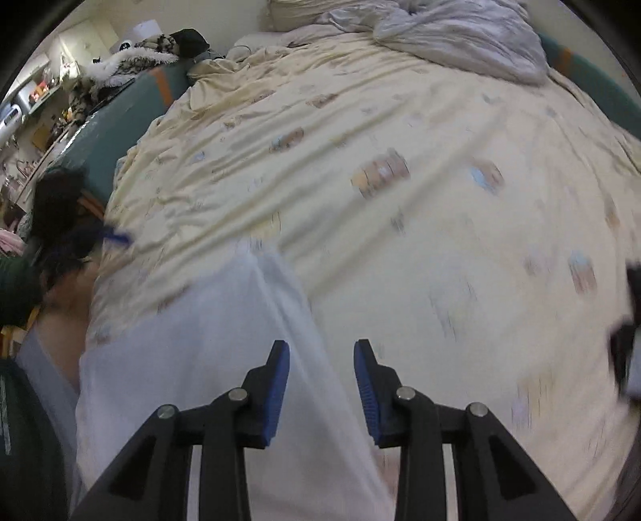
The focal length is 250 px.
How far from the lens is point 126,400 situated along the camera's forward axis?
207 millimetres

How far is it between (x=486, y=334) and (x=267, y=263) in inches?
8.34

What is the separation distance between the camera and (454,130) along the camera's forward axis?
0.906ft

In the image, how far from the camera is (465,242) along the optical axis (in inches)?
8.16

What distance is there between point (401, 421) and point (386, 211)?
8.28 inches

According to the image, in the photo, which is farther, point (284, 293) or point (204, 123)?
point (204, 123)

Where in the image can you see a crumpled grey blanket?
(460, 36)

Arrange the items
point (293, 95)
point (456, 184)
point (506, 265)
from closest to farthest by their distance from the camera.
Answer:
point (506, 265), point (456, 184), point (293, 95)

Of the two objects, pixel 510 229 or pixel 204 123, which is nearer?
pixel 510 229

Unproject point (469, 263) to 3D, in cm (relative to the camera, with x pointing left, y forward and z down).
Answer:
(-13.7, 19.8, -1.5)

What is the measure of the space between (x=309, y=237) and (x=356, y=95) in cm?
33.0

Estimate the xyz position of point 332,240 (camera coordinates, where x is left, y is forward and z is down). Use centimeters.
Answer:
(-1.1, 23.8, -3.8)

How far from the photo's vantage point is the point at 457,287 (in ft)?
0.63

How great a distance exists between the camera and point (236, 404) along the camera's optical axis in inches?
2.86

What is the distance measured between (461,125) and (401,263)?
0.889 ft

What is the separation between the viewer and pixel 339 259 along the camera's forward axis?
22.8cm

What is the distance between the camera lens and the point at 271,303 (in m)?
0.22

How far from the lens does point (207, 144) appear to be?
0.39 meters
